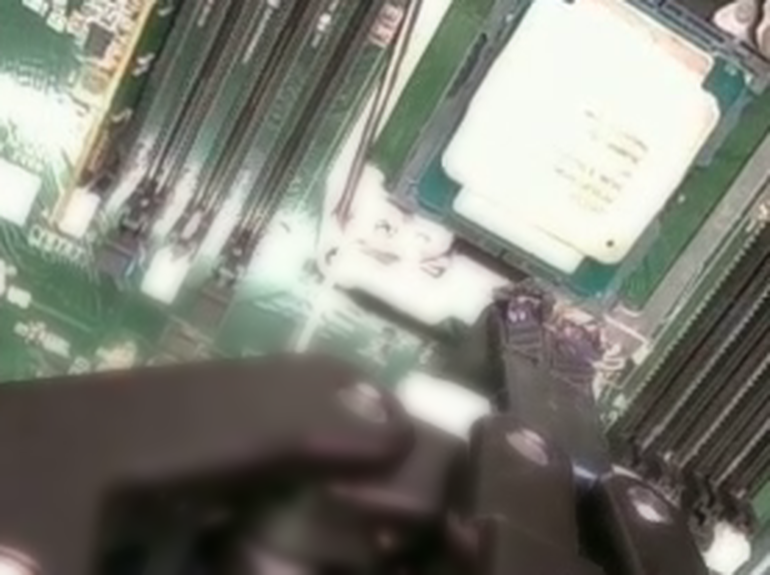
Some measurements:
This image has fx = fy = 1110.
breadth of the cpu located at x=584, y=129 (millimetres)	42
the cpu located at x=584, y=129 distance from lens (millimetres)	207
